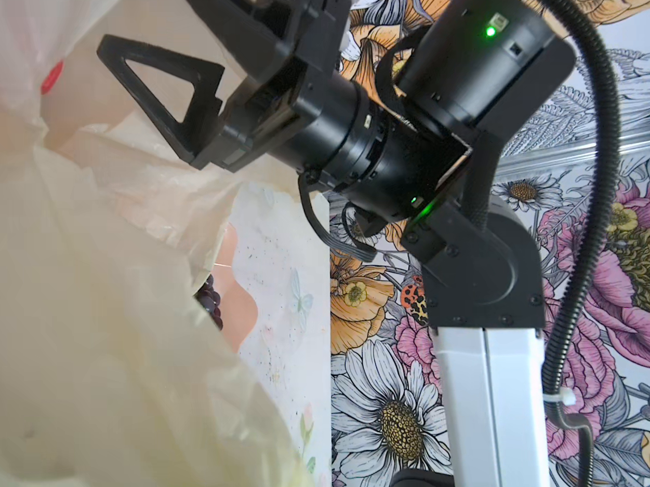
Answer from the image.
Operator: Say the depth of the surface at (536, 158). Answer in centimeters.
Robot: Approx. 86.4 centimeters
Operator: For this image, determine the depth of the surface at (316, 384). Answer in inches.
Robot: Approx. 28.8 inches
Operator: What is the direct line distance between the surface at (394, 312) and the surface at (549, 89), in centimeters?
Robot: Approx. 72.9 centimeters
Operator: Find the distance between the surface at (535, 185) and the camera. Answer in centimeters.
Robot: Approx. 87.0 centimeters
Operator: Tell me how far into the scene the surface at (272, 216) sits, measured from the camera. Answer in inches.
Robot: Approx. 25.3 inches
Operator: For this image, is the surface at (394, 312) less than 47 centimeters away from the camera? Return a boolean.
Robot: False
